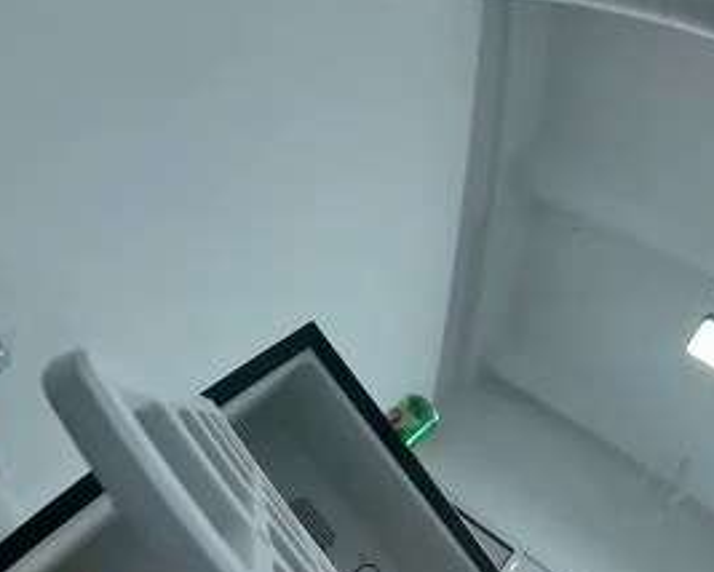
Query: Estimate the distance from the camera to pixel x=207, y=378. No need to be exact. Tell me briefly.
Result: 1.05 metres or so.
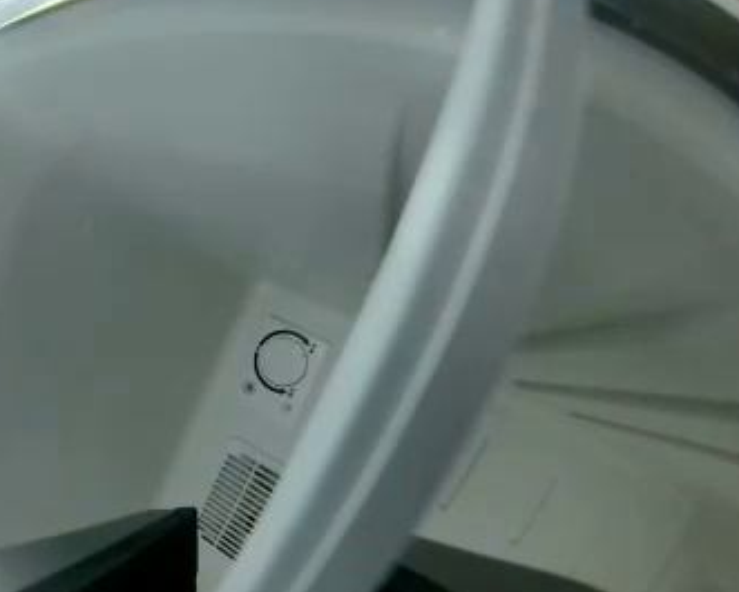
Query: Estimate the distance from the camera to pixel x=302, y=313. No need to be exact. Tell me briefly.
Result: 0.23 metres or so.
